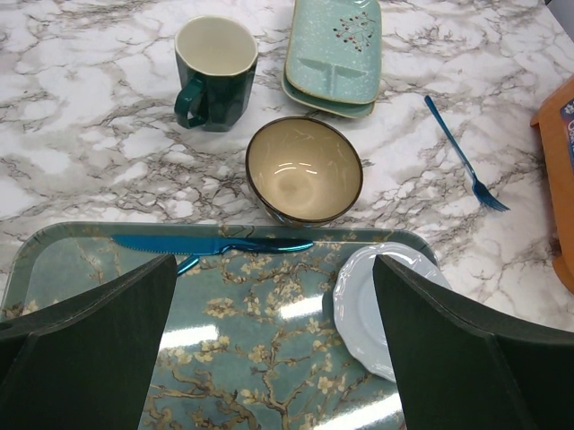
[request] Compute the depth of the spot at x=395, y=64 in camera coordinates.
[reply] around 56.6 cm
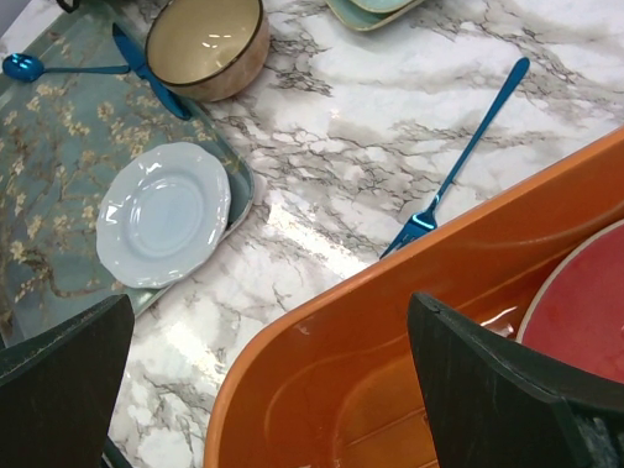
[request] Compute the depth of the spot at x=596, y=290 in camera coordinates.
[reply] around 28.4 cm
